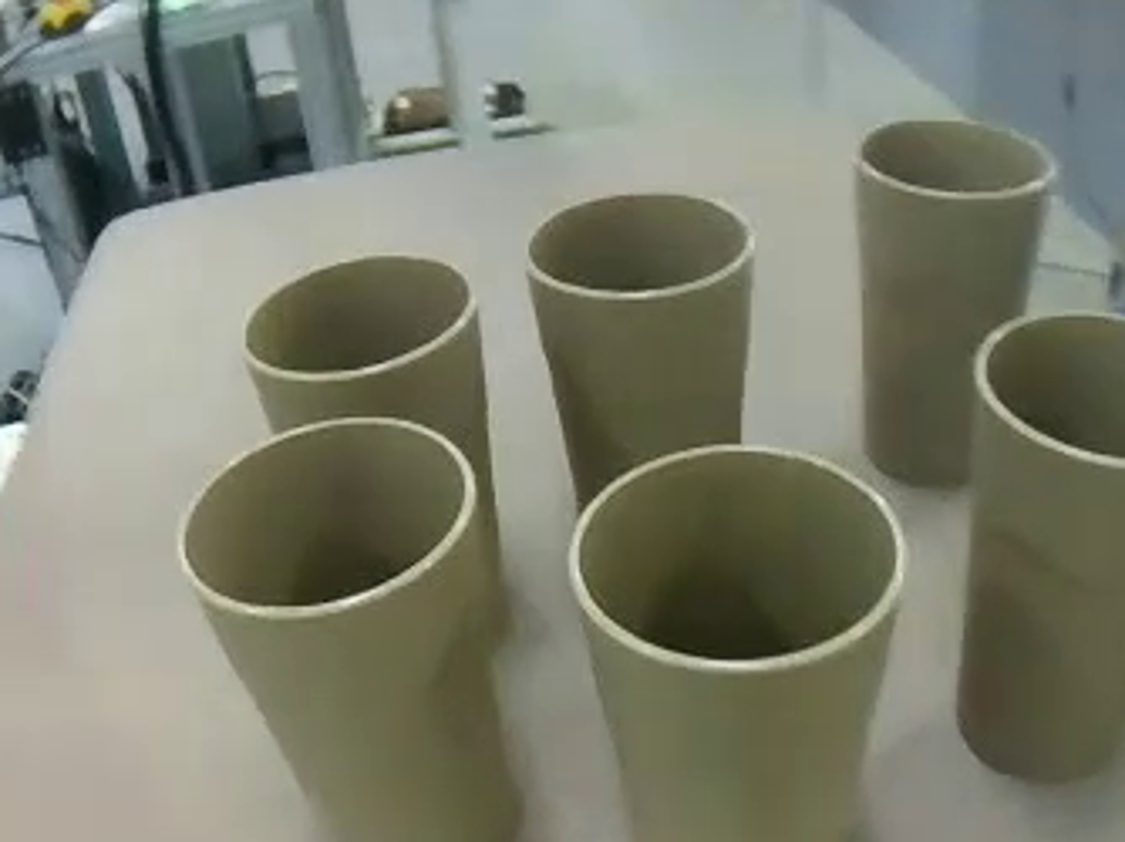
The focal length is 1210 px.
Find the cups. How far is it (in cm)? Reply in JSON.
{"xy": [735, 698], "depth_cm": 28.5}
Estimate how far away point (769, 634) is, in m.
0.377
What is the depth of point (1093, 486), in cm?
33.3
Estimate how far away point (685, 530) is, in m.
0.356
